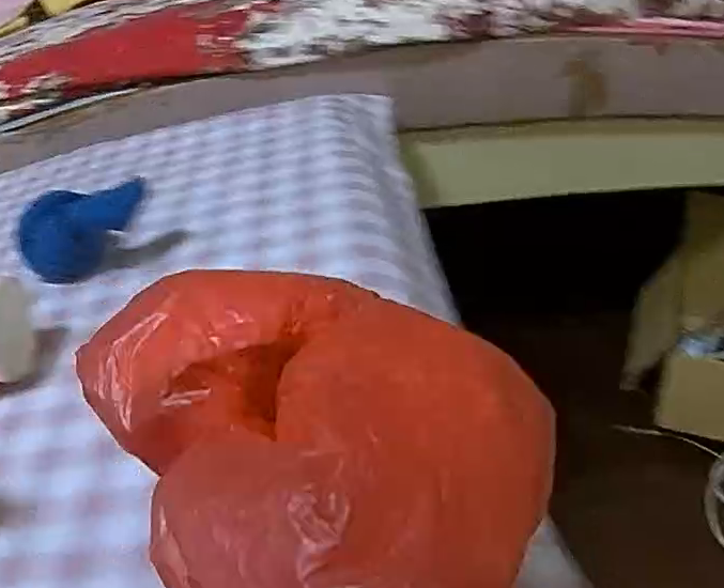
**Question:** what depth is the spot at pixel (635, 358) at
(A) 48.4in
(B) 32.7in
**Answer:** B

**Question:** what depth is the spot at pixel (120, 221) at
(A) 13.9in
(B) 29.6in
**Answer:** A

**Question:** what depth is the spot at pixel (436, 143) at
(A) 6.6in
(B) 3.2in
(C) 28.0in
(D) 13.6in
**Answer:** C

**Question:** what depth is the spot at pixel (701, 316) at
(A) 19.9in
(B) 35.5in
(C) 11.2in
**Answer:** B

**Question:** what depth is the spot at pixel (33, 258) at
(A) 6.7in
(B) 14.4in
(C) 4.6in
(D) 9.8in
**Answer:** B

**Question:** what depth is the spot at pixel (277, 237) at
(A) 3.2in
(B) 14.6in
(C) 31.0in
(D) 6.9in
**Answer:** B

